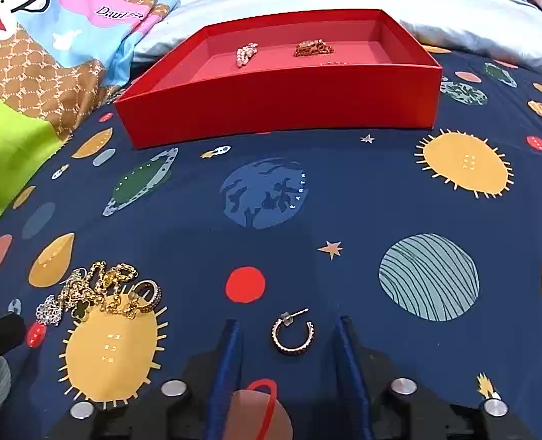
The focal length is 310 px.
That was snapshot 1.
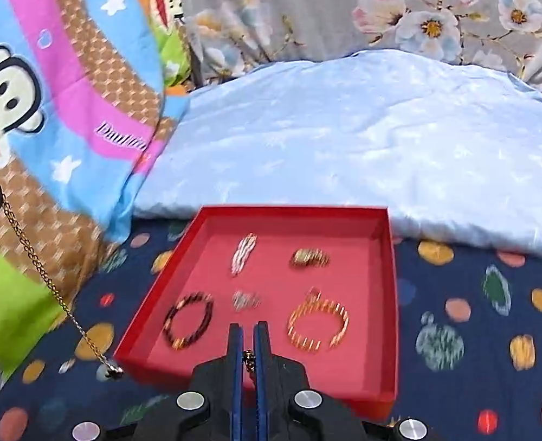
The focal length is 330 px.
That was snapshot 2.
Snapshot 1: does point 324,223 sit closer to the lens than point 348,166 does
yes
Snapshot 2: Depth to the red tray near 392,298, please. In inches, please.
Maybe 11.3 inches.
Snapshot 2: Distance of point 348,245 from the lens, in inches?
It's 16.1 inches away.
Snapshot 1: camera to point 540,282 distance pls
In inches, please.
4.4 inches or so.
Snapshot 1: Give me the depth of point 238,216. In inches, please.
About 6.9 inches.
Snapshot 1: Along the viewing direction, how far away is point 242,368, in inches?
Its depth is about 4.6 inches.
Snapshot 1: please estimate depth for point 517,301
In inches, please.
It's about 4.3 inches away.
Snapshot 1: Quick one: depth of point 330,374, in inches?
I'd estimate 4.3 inches.
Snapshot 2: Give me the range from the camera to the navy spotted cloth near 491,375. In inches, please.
9.4 inches from the camera.
